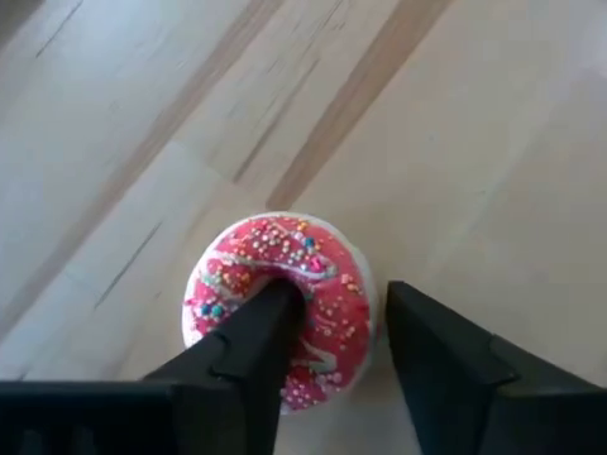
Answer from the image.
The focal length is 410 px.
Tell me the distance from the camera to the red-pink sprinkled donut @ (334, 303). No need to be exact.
10 cm.
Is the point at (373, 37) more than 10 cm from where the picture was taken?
Yes.
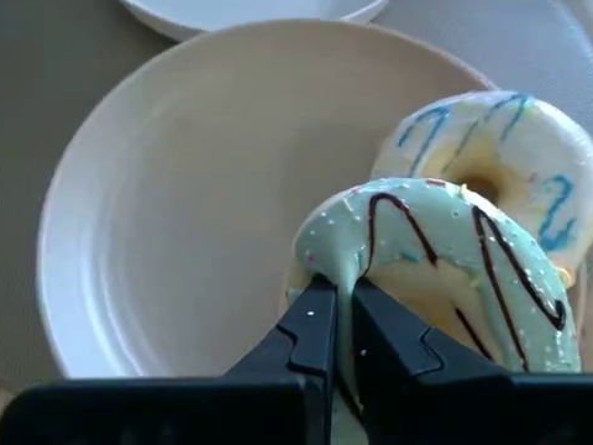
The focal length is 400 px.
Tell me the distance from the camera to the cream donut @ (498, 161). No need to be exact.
15 cm.
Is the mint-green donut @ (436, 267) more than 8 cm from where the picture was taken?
Yes.
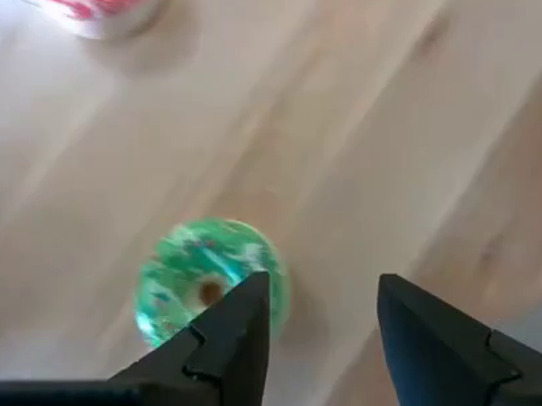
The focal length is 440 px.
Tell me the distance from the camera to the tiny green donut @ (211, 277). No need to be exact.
14 cm.
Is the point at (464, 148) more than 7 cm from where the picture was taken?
Yes.
